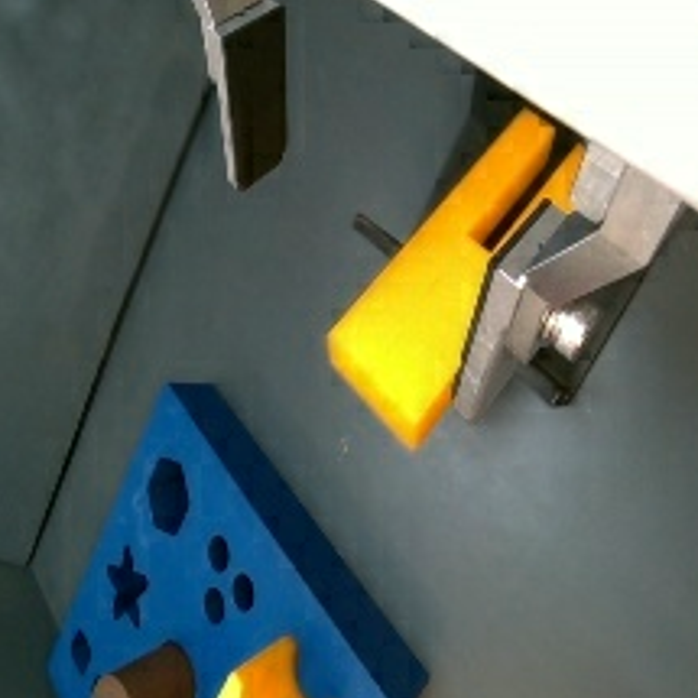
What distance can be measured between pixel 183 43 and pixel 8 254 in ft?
0.656

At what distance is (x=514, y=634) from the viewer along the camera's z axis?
11.55 inches

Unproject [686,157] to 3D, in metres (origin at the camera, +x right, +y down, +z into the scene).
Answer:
(0.040, -0.017, 0.063)

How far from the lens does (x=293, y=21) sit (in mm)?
388

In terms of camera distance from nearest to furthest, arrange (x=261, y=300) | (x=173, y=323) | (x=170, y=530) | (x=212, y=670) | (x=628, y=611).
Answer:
(x=628, y=611)
(x=212, y=670)
(x=170, y=530)
(x=261, y=300)
(x=173, y=323)

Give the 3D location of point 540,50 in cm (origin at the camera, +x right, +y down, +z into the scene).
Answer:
(2.6, -3.0, 7.0)

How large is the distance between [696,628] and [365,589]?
18.1 centimetres

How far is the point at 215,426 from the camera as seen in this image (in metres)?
0.364

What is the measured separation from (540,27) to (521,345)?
0.059 m

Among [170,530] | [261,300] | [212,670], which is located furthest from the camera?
[261,300]

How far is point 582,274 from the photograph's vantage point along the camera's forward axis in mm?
102

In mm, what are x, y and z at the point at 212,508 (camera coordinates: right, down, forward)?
(-92, 81, 336)

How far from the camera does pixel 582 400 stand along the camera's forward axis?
28.5cm

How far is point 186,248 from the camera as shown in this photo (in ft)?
1.402

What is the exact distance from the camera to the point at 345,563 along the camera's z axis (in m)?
0.343

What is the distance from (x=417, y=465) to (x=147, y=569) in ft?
0.673

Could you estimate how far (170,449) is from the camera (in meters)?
0.357

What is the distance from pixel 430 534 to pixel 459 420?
5.7cm

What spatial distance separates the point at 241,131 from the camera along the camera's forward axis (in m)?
0.165

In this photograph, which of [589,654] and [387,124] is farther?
[387,124]

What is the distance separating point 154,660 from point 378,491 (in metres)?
0.170

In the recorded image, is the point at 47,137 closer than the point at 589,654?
No

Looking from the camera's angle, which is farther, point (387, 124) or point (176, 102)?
point (176, 102)
